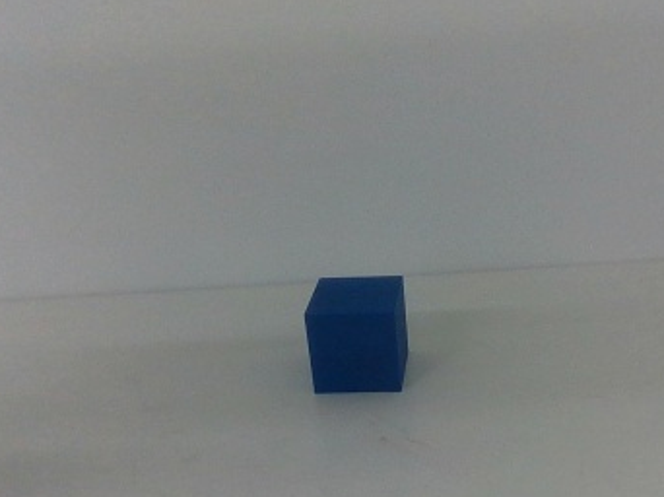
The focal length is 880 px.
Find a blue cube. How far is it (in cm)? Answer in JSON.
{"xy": [356, 334], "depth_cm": 47.5}
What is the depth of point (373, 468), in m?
0.43
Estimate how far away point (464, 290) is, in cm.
62.7
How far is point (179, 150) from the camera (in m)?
0.62
